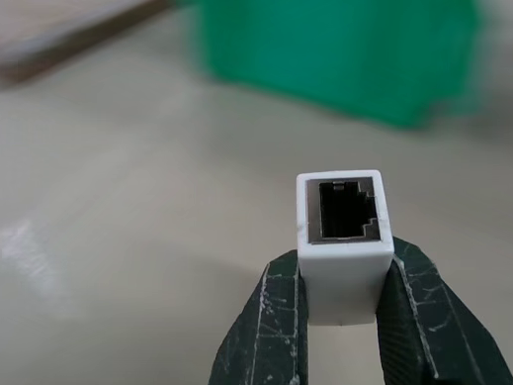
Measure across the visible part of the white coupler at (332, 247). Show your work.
Actual span ~ 1.9 cm
Edge pixels: (297, 249), (393, 246)
Apparent span = sqrt((393 - 297)**2 + (249 - 246)**2) = 96 px
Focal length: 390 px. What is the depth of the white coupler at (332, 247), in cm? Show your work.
Distance = focal length * actual span / apparent span = 390 * 1.9 / 96 = 7.7 cm
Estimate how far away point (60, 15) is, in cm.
27.8
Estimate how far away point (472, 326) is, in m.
0.064
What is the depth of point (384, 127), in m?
0.219
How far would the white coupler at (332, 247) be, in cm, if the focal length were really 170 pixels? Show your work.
Distance = focal length * actual span / apparent span = 170 * 1.9 / 96 = 3.4 cm
